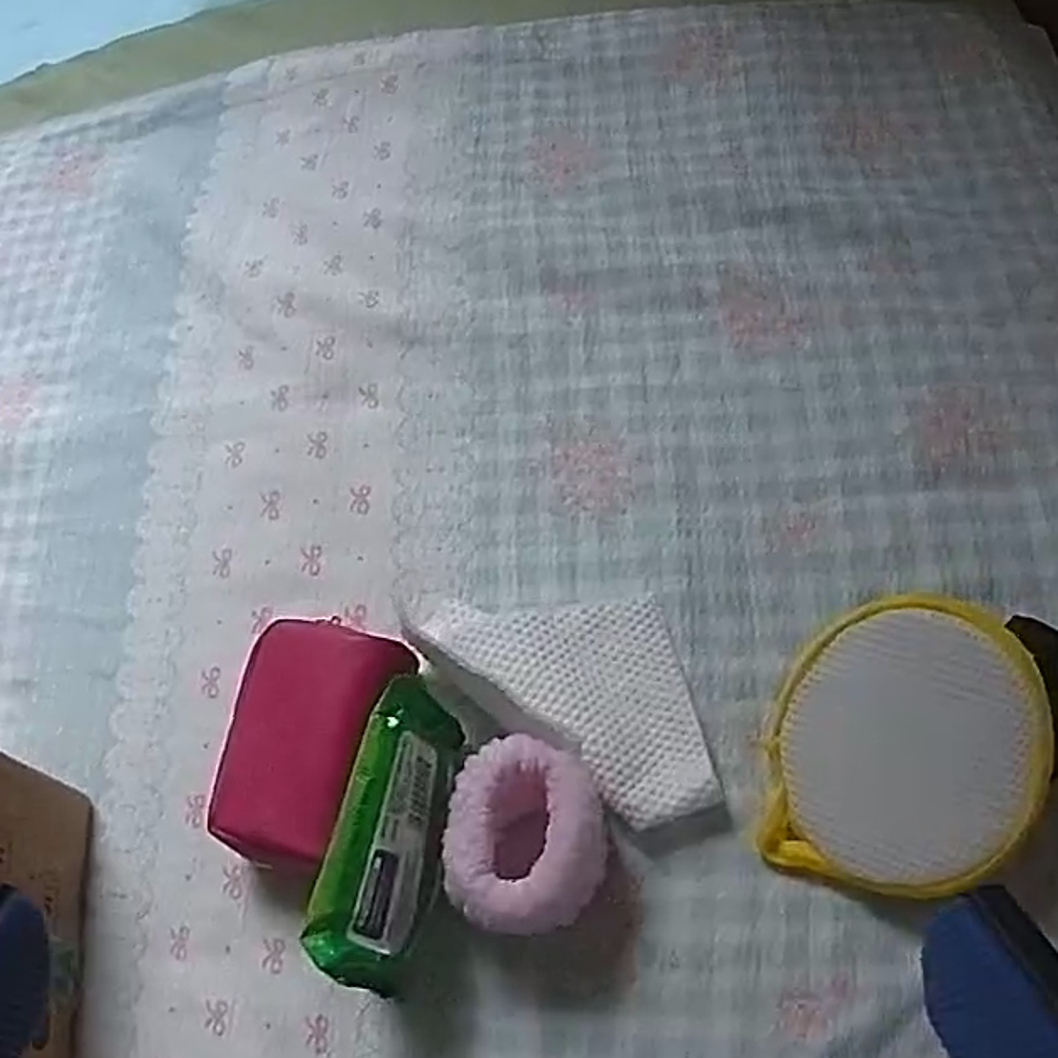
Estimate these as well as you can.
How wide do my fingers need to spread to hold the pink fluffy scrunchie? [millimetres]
The pink fluffy scrunchie is roughly 59 mm across.
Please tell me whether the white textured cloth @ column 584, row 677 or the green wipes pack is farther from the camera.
As for the white textured cloth @ column 584, row 677 and the green wipes pack, the farther away is the white textured cloth.
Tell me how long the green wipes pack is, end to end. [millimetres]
Tip to tip, the green wipes pack measures about 109 mm.
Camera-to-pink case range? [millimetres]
The depth of the pink case is 421 mm.
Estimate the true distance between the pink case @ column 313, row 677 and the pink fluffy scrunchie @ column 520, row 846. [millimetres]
The straight-line distance between the pink case @ column 313, row 677 and the pink fluffy scrunchie @ column 520, row 846 is 112 mm.
